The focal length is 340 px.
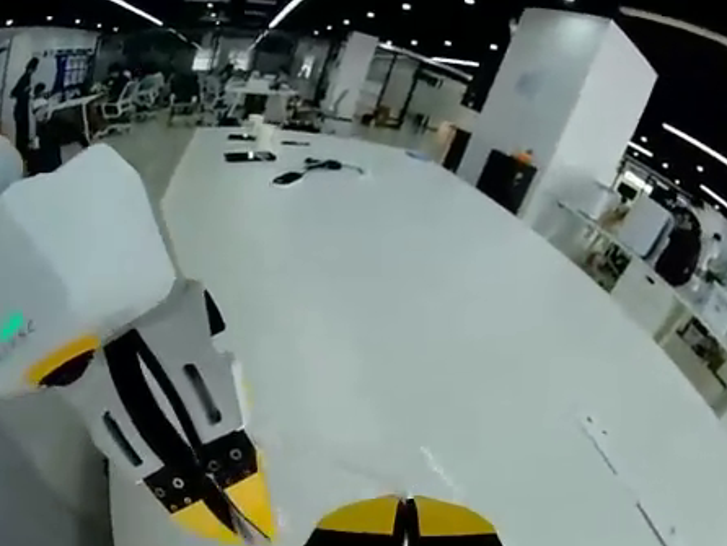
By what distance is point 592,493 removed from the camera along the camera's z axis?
0.297 metres

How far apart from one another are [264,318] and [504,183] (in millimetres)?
2485

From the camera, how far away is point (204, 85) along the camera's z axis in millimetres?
4477

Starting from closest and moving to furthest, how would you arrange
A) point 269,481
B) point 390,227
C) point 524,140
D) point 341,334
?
point 269,481 → point 341,334 → point 390,227 → point 524,140

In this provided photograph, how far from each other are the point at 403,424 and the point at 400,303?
0.225 m

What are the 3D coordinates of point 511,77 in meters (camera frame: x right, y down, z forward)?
(1.255, -1.861, 2.593)

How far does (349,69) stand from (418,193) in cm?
573.2

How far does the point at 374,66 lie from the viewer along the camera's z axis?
5.771 metres

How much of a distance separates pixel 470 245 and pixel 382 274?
35.5cm

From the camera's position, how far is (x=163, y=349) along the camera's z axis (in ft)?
0.390

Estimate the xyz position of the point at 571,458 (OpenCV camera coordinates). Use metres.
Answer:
(0.270, 0.236, 0.342)

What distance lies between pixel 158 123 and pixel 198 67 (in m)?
1.129

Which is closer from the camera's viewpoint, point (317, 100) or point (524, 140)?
point (524, 140)

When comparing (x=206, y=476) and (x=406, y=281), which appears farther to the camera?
(x=406, y=281)

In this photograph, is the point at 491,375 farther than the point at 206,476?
Yes

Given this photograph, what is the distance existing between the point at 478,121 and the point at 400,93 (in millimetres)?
3865

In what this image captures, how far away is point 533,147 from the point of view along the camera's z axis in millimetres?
2437

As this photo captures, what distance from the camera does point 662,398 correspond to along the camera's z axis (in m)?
0.523

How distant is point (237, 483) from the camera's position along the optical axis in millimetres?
138

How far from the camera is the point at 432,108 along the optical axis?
600.2 cm

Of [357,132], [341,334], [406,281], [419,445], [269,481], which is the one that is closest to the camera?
[269,481]

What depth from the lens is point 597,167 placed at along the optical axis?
2.474m

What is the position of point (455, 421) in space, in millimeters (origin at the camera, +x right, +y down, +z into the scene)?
(106, 171, 362)
